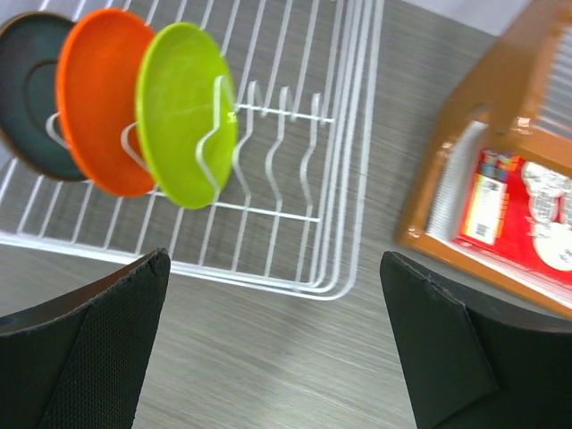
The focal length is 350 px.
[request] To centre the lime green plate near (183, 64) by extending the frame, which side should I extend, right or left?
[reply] Left.
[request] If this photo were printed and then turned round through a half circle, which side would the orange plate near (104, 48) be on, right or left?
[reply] Right.
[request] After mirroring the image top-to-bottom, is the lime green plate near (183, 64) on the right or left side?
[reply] Left.
